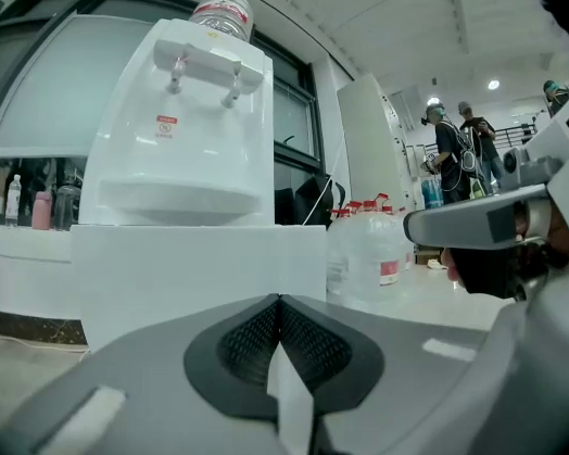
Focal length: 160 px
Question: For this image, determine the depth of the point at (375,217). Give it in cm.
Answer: 65.5 cm

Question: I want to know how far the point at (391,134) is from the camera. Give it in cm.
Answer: 102.9 cm

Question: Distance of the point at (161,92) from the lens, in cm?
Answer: 18.5 cm

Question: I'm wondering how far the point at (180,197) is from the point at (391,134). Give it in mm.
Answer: 1446 mm

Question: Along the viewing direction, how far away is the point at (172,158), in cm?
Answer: 20.8 cm

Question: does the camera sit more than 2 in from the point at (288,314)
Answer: Yes

